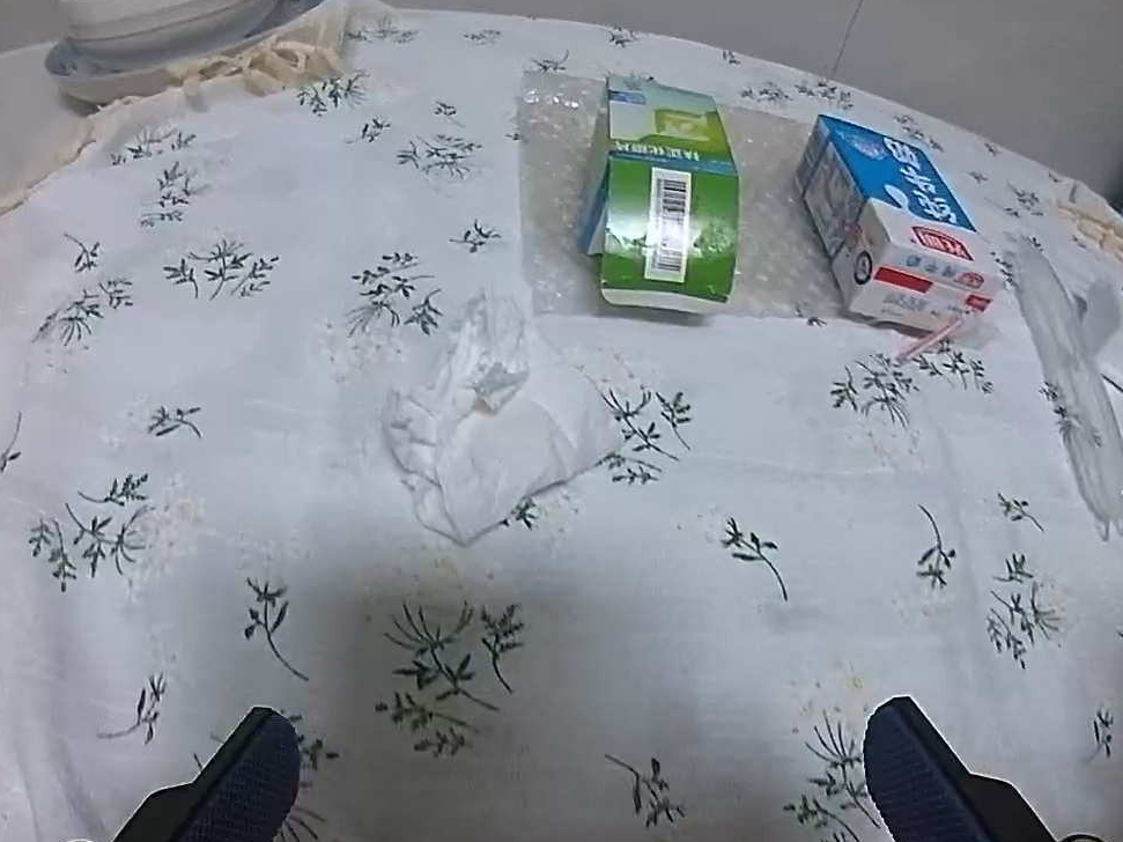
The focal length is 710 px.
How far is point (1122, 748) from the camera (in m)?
0.20
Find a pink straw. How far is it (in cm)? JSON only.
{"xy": [929, 340], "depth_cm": 27.9}
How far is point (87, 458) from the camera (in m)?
0.19
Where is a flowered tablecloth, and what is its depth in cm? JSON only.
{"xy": [472, 713], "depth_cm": 17.5}
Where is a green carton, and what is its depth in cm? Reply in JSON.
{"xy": [665, 209], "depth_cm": 23.1}
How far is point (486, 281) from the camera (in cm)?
25.7
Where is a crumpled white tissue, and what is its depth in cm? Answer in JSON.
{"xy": [489, 412], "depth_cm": 20.1}
